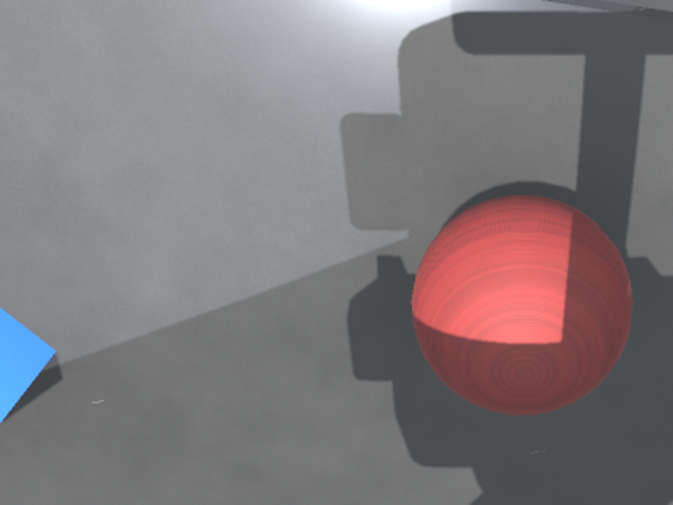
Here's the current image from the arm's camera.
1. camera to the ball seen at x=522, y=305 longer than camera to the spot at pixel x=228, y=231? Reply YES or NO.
NO
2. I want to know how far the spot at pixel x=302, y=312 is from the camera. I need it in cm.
28.7
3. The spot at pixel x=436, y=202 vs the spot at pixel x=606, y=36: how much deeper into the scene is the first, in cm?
3.7
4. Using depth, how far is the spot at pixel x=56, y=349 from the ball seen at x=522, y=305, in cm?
19.3
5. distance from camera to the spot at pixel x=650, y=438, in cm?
29.0
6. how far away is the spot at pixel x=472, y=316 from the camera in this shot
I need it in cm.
20.3
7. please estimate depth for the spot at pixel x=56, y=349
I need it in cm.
31.6
